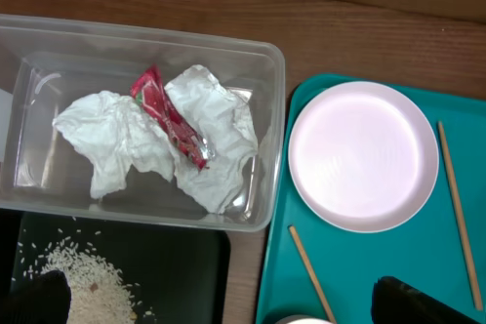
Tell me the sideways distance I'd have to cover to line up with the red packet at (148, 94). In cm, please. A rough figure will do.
left 8
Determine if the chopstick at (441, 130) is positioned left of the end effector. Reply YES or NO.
NO.
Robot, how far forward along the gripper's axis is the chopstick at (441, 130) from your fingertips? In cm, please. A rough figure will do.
33
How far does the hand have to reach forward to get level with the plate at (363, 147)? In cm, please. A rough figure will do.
31
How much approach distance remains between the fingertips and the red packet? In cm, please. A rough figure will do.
30
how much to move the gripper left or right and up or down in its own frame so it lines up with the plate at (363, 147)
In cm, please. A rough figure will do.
right 18, down 7
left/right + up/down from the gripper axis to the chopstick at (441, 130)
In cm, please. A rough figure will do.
right 29, down 5
